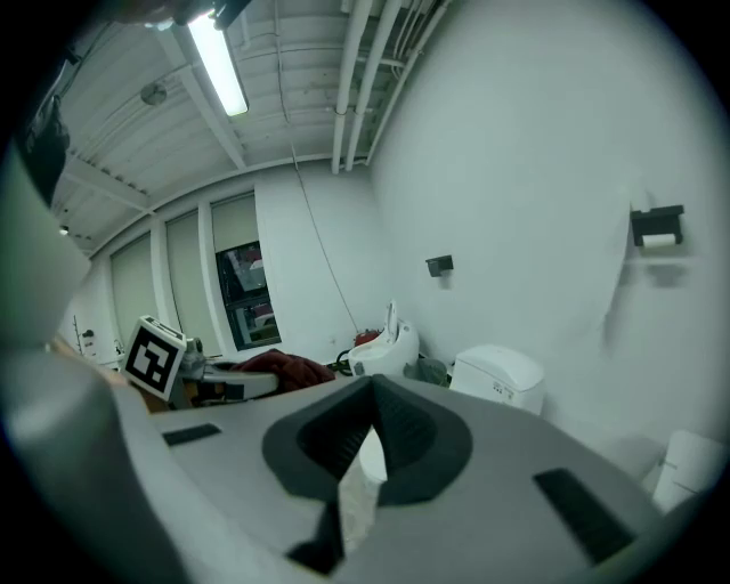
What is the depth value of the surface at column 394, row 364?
roughly 1.36 m
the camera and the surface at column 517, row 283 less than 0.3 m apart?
no
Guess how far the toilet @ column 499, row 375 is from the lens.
roughly 0.52 m
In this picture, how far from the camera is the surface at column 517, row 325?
roughly 0.71 m
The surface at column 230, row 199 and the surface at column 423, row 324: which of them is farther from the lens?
the surface at column 230, row 199
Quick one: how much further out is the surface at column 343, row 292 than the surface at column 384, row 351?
roughly 0.73 m
